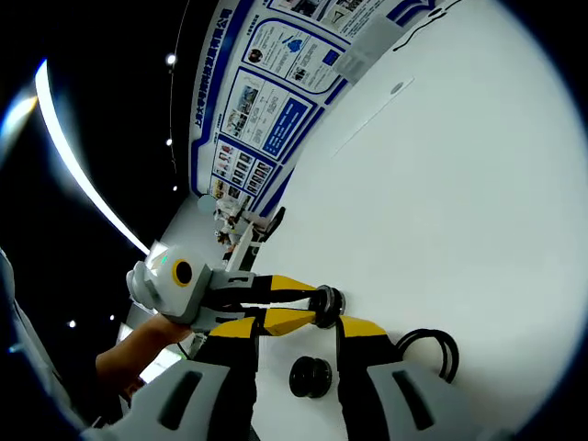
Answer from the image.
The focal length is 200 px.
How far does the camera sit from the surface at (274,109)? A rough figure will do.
206 cm.

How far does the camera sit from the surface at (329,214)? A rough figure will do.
31 cm.

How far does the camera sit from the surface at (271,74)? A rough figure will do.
165 cm.

